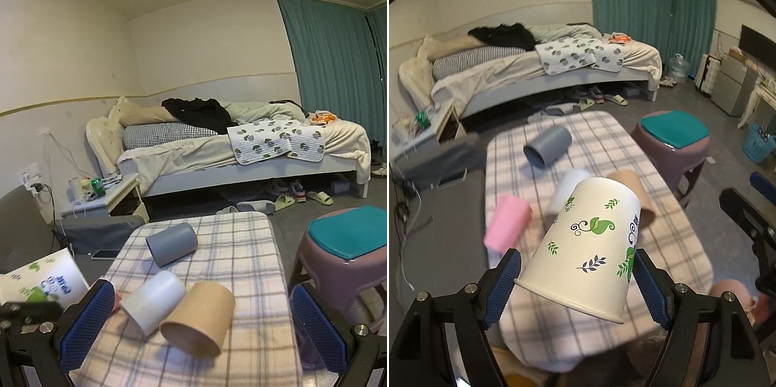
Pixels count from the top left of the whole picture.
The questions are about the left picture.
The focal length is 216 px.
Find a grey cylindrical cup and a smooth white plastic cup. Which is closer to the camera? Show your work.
Grey cylindrical cup: pixel (171, 244), depth ≈ 44.5 cm
Smooth white plastic cup: pixel (154, 307), depth ≈ 29.8 cm
Compare the depths: 29.8 < 44.5
Closer to the camera: smooth white plastic cup
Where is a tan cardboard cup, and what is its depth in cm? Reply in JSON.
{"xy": [200, 320], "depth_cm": 23.5}
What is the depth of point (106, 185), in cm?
126.8
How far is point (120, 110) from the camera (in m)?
1.81
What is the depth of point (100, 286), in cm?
9.5
